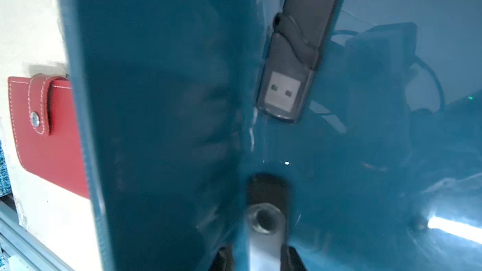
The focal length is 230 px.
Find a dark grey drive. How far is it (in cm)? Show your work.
Location: (298, 35)
Endpoints: (273, 25), (325, 43)
Size in pixels = √((325 - 273)² + (43 - 25)²) = 55 px
Physical size ≈ 1.9 cm
Depth = focal length · physical size / size in pixels = 230 · 1.9 / 55 = 7.9 cm
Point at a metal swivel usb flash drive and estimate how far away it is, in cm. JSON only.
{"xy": [266, 231], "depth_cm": 9.6}
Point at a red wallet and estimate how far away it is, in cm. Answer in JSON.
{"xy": [46, 134], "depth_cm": 15.0}
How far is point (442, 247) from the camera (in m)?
0.080
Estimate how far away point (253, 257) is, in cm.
10.1
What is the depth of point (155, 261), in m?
0.070
